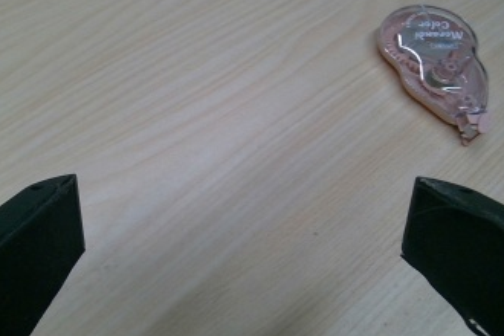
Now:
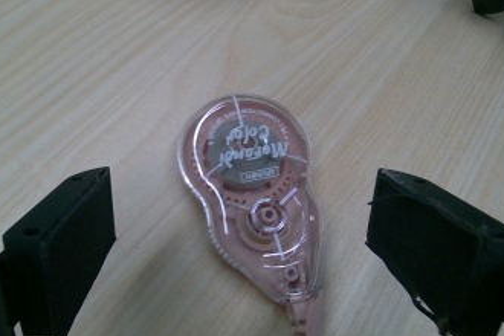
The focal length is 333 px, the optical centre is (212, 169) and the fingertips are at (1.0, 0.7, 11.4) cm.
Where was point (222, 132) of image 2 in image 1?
[415, 22]
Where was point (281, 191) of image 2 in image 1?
[459, 58]
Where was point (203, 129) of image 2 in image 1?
[400, 20]
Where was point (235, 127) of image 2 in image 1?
[425, 21]
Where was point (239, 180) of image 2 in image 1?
[428, 49]
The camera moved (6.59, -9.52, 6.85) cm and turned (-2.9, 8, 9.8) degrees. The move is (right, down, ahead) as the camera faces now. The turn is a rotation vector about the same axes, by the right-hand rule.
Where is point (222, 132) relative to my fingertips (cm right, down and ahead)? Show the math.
Match in image 1: (415, 22)
Lens distortion: small
Without the rotation = (415, 22) rotated by (2.9, -8, -9.8) degrees = (333, -16)
Shift in y = -16 − 132 = -148 px
Pixels from centre = -16 − 169 = -185 px
Depth = (focal length × move down − pixels from centre × move ahead) / shift = (333 × (-9.52) − (-185) × 6.85) / (-148) = (-3170.16 − (-1267.25)) / (-148) = -1902.91 / (-148) = 12.9 cm
Right of the camera = (x − centre x) × depth / focal length = (222 − 212) × 12.9 / 333 = 0.4 cm
Down from the camera = (y − centre y) × depth / focal length = (132 − 169) × 12.9 / 333 = -1.4 cm
Offset = (right, down, depth) − fingertips = (0.4, -1.4, 12.9) − (1.0, 0.7, 11.4) = (-0.6, -2.1, 1.5) cm
Between the fingers? no
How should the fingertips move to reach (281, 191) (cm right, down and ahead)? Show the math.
Match in image 1: (459, 58)
Lens distortion: small
Without the rotation = (459, 58) rotated by (2.9, -8, -9.8) degrees = (376, 15)
Shift in y = 15 − 191 = -176 px
Pixels from centre = 15 − 169 = -154 px
Depth = (focal length × move down − pixels from centre × move ahead) / shift = (333 × (-9.52) − (-154) × 6.85) / (-176) = (-3170.16 − (-1054.9)) / (-176) = -2115.26 / (-176) = 12.0 cm
Right of the camera = (x − centre x) × depth / focal length = (281 − 212) × 12.0 / 333 = 2.5 cm
Down from the camera = (y − centre y) × depth / focal length = (191 − 169) × 12.0 / 333 = 0.8 cm
Offset = (right, down, depth) − fingertips = (2.5, 0.8, 12.0) − (1.0, 0.7, 11.4) = (1.5, 0.1, 0.6) cm
Between the fingers? maybe
